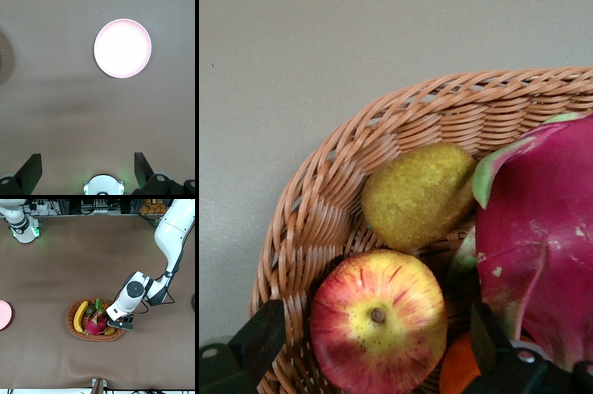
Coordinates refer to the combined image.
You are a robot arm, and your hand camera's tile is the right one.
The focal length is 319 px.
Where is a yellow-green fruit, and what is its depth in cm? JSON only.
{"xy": [416, 194], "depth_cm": 15.8}
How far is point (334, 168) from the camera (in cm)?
15.2
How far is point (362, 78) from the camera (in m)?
0.221
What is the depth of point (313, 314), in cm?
15.2
